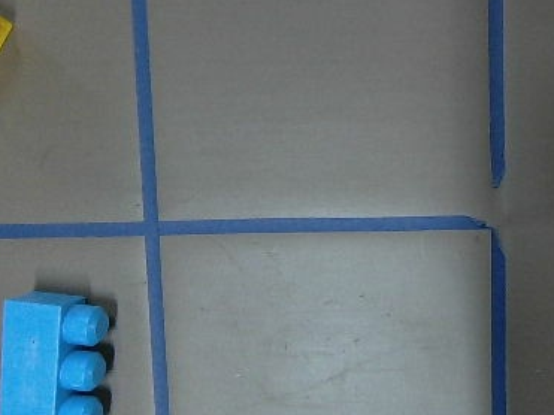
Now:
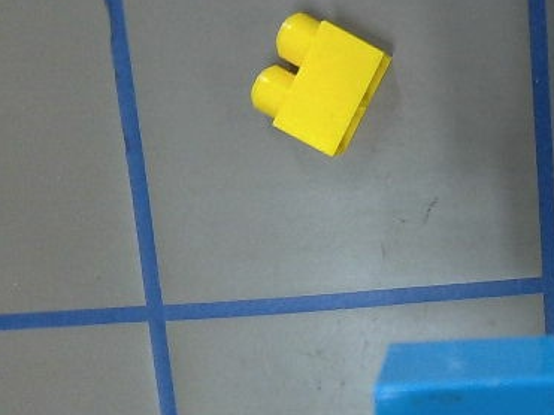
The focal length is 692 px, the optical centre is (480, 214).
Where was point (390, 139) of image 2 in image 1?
[13, 93]
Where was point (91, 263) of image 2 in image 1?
out of view
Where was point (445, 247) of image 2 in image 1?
[60, 190]
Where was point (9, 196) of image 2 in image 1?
out of view
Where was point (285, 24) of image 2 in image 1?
out of view
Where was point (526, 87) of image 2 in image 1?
[131, 55]
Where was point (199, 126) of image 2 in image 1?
out of view
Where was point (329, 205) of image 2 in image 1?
out of view
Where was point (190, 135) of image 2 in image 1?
out of view
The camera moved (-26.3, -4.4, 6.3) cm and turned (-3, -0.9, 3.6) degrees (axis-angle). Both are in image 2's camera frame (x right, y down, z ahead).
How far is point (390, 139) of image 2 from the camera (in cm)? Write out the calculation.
Same point in image 1: (13, 93)
Lens distortion: small
Corrected for the turn = (13, 93) rotated by (3, 0.9, -3.6) degrees = (17, 86)
Disparity in x = 17 - 390 = -373 px
Pixels from centre = 17 - 480 = -463 px
Depth = (focal length * move right - pixels from centre * move ahead) / disparity = (692 * (-26.3) - (-463) * 6.3) / (-373) = (-18199.6 - (-2916.9)) / (-373) = -15282.7 / (-373) = 41.0 cm
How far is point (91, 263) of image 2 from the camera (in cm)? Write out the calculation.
Same point in image 1: out of view, so can't triangulate
Estimated depth ≈ 41.4 cm
